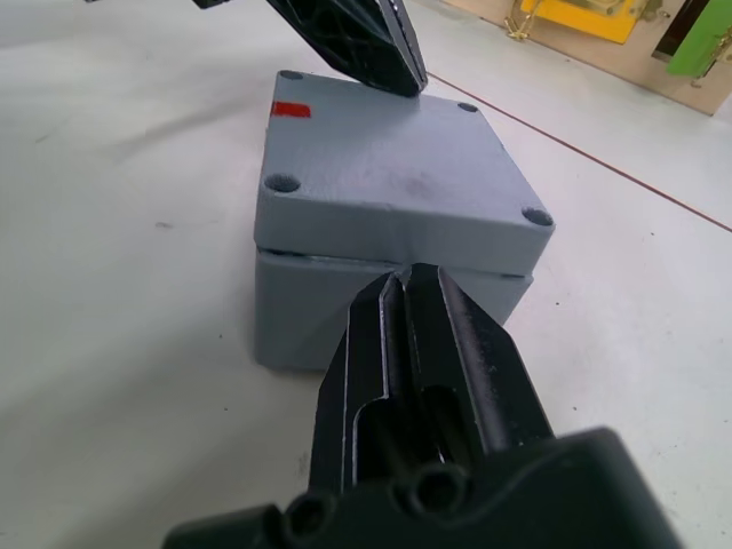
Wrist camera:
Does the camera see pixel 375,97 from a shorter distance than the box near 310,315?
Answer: No
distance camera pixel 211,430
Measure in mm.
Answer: 102
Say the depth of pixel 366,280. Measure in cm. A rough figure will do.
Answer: 10
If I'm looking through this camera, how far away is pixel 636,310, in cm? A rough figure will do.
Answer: 17
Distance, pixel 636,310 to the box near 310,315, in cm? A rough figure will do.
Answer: 13
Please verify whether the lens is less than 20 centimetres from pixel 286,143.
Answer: Yes
